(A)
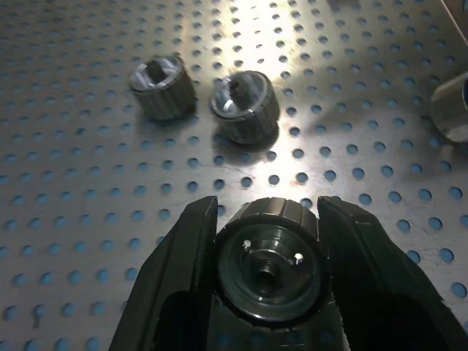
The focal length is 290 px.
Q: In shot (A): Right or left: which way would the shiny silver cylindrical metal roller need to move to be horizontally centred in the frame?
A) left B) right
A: B
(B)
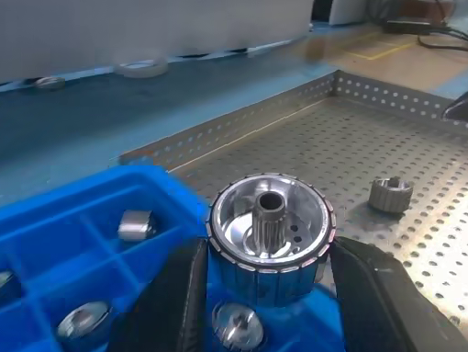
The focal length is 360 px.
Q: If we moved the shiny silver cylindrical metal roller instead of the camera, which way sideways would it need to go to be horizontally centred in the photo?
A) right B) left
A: B
